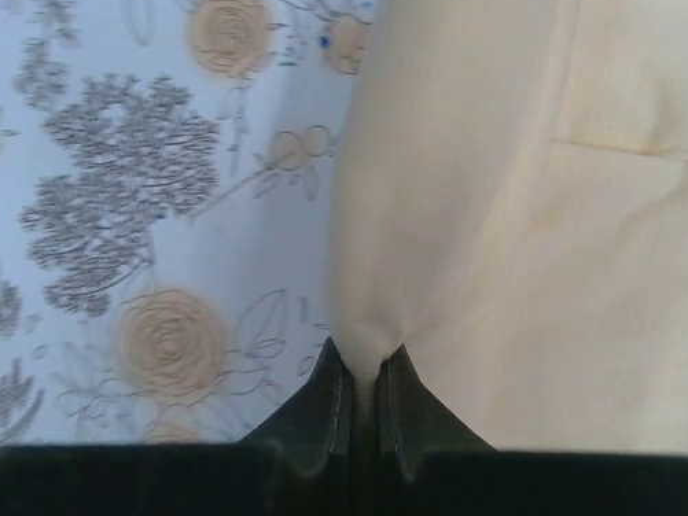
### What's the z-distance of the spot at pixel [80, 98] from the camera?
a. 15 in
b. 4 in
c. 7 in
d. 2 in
c

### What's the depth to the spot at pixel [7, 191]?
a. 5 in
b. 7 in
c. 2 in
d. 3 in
b

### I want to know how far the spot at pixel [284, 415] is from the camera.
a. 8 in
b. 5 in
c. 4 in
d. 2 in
c

